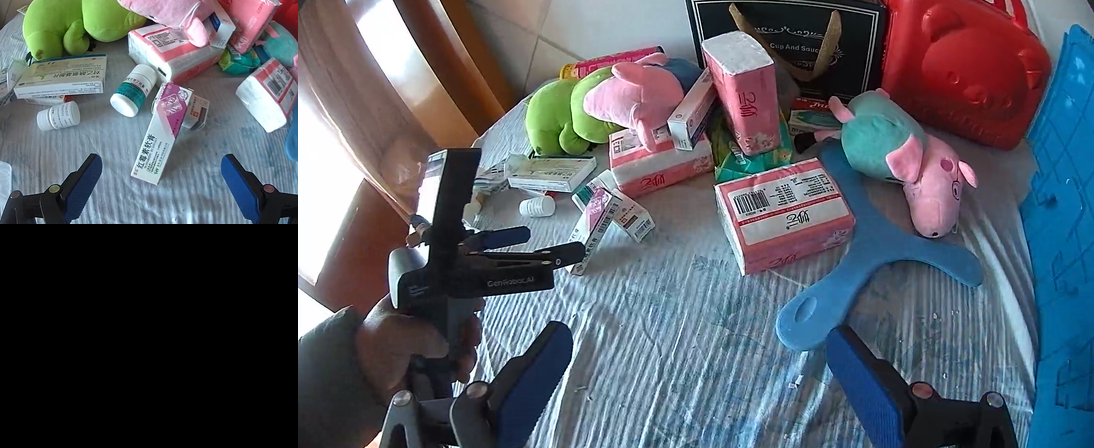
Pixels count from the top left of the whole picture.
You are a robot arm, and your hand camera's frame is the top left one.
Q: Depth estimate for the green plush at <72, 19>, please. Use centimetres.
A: roughly 16.8 centimetres
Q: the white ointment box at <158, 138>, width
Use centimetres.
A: roughly 2.8 centimetres
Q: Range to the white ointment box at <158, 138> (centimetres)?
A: roughly 14.8 centimetres
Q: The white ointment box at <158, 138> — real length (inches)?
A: roughly 3.9 inches
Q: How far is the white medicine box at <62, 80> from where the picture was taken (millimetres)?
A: roughly 152 millimetres
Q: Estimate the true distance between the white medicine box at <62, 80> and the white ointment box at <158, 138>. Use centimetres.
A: roughly 12.5 centimetres
